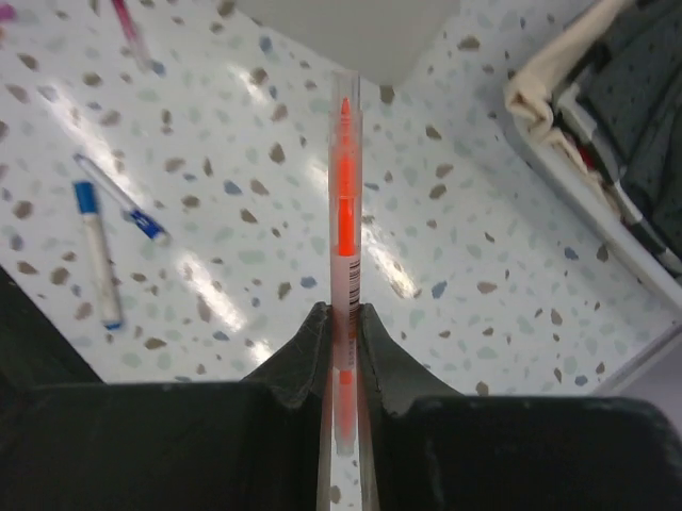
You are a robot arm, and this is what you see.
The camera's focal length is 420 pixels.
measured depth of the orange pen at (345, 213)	5 in
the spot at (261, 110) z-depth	16 in
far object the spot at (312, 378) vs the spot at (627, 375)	the spot at (627, 375)
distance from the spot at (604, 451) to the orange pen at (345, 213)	4 in
